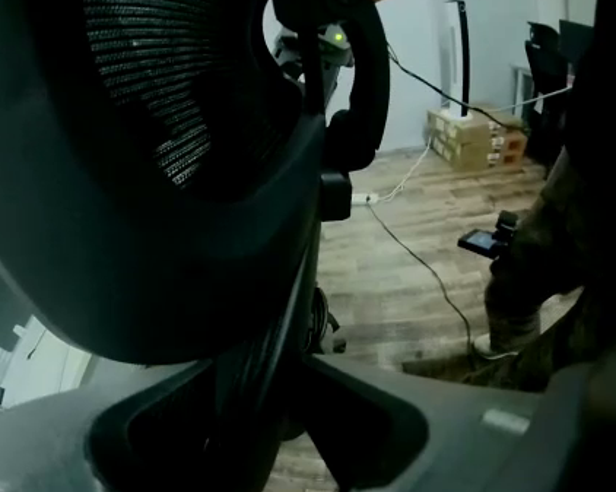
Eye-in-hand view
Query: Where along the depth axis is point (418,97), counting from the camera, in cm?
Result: 167.6
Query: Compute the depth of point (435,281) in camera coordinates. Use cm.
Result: 110.8
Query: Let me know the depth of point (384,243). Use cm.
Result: 132.7
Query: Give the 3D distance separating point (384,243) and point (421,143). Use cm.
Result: 130.1
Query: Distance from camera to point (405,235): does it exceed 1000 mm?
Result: yes
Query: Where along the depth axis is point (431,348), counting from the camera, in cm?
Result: 90.3
